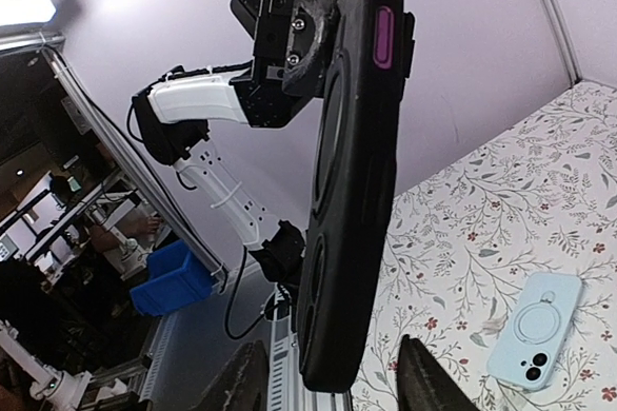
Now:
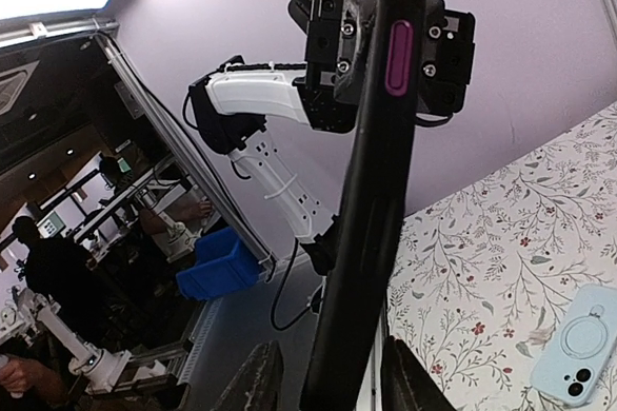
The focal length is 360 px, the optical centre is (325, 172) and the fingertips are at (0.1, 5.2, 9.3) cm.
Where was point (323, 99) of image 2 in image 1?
[260, 94]
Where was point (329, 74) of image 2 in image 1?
[275, 68]
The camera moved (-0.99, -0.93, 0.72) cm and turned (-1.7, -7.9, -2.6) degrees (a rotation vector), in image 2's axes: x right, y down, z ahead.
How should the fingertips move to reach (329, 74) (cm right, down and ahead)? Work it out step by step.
In image 1: (275, 68)
Lens distortion: too large to triangulate
Estimated depth ~ 22.4 cm
Right of the camera ~ 0.3 cm
Down from the camera ~ -6.3 cm
From the fingertips = (right, down, depth) - fingertips = (0.3, -6.3, 22.4) - (0.1, 5.2, 9.3) = (0.2, -11.5, 13.1) cm
Between the fingers? no
